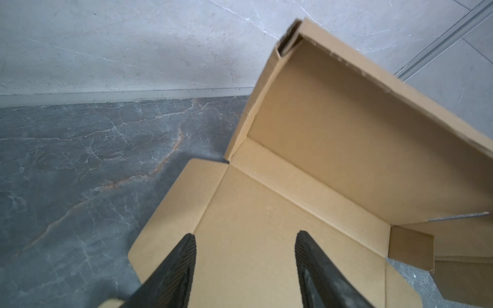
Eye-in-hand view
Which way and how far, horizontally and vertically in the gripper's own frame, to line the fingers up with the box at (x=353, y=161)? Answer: The gripper should go 13.1 centimeters right and 2.0 centimeters down.
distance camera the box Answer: I'd say 20.7 centimeters.
